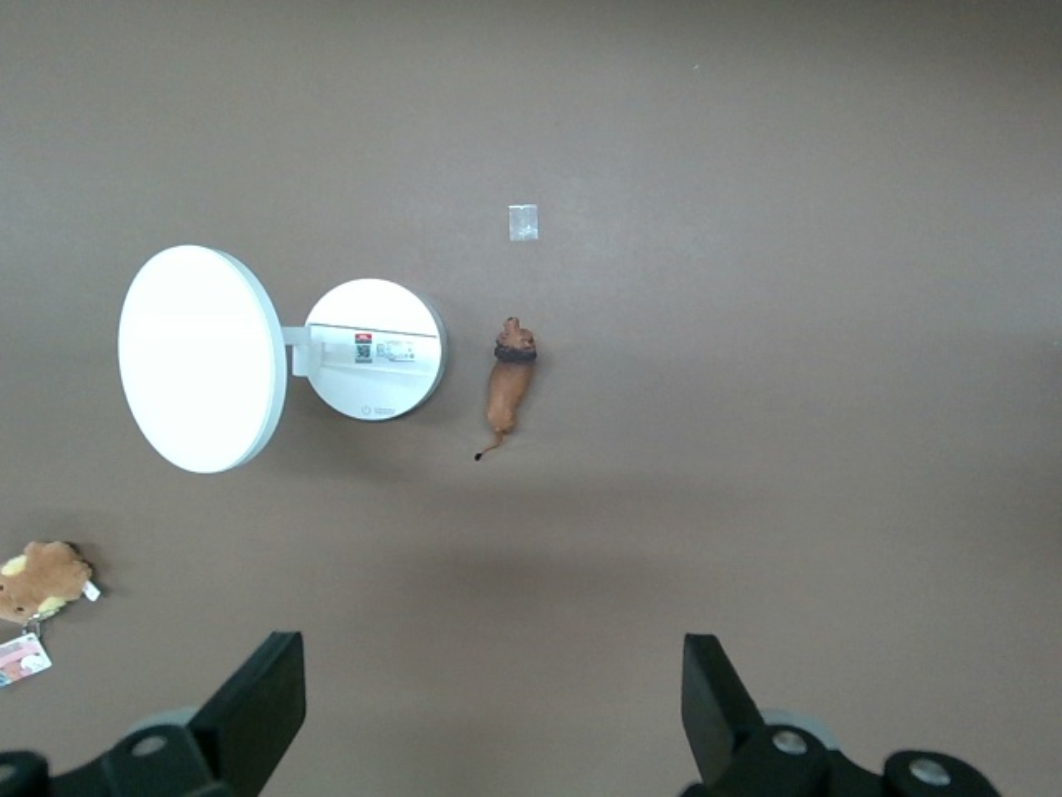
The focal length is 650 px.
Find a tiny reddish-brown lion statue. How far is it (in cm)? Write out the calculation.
Pixel: (511, 379)
Edge pixels: (488, 383), (527, 390)
Apparent size = sqrt((527 - 488)^2 + (390 - 383)^2) = 40 px
True size ≈ 3.2 cm
Distance = focal length * true size / apparent size = 650 * 3.2 / 40 = 52.0 cm
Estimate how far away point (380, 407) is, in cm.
53.3
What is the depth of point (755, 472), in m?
0.566
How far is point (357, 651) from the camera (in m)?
0.592
